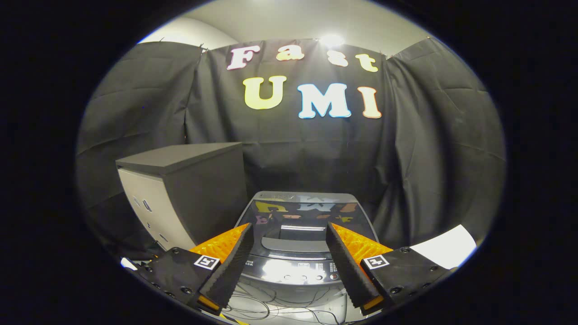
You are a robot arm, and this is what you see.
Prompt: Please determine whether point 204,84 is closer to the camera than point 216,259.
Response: no

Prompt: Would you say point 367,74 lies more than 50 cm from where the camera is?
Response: yes

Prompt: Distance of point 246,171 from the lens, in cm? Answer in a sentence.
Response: Point 246,171 sits 101.0 cm from the camera.

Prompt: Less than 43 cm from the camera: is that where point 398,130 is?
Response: no

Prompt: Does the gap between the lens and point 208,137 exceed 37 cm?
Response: yes

